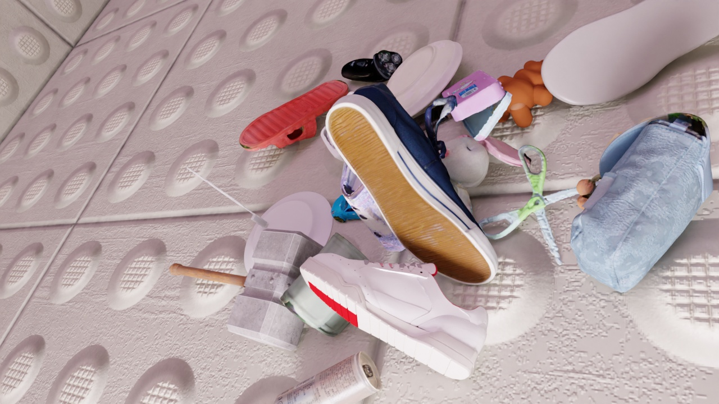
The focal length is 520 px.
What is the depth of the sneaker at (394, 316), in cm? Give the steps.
Opposite edges: (306, 259), (478, 355)
Physical span parallel to the image plane ≈ 24.3 cm
Apparent span = sqrt((478 - 306)^2 + (355 - 259)^2) = 197 px
Distance from the camera = focal length * physical span / apparent span = 520 * 24.3 / 197 = 64.1 cm
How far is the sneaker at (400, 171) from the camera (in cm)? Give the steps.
Opposite edges: (346, 94), (480, 284)
Physical span parallel to the image plane ≈ 29.3 cm
Apparent span = sqrt((480 - 346)^2 + (284 - 94)^2) = 232 px
Distance from the camera = focal length * physical span / apparent span = 520 * 29.3 / 232 = 65.7 cm
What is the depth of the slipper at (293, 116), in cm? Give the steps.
Opposite edges: (241, 146), (348, 91)
Physical span parallel to the image plane ≈ 24.5 cm
Apparent span = sqrt((348 - 241)^2 + (146 - 91)^2) = 120 px
Distance from the camera = focal length * physical span / apparent span = 520 * 24.5 / 120 = 106.2 cm
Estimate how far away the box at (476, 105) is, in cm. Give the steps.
Opposite edges: (443, 91), (488, 136)
Physical span parallel to the image plane ≈ 9.3 cm
Apparent span = sqrt((488 - 443)^2 + (136 - 91)^2) = 64 px
Distance from the camera = focal length * physical span / apparent span = 520 * 9.3 / 64 = 75.6 cm
